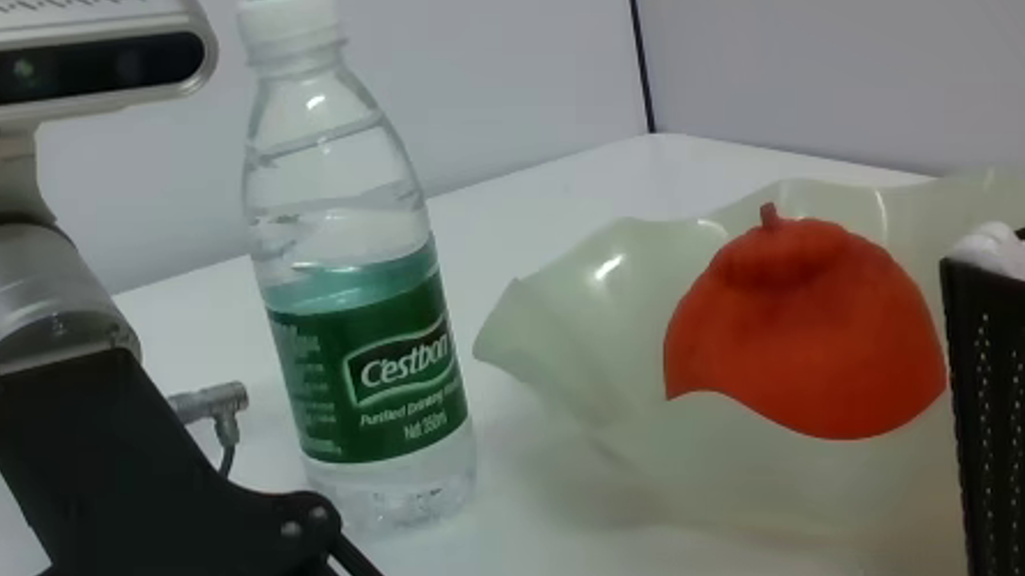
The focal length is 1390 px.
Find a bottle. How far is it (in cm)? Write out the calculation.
Position in the image: (332, 194)
Edge pixels: (259, 277), (432, 240)
Apparent span = sqrt((432 - 259)**2 + (277 - 240)**2) = 177 px
Real span ~ 5.7 cm
Distance from the camera = focal length * real span / apparent span = 1390 * 5.7 / 177 = 44.8 cm
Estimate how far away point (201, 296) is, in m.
0.800
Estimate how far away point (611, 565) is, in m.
0.416
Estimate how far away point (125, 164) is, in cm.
85.1
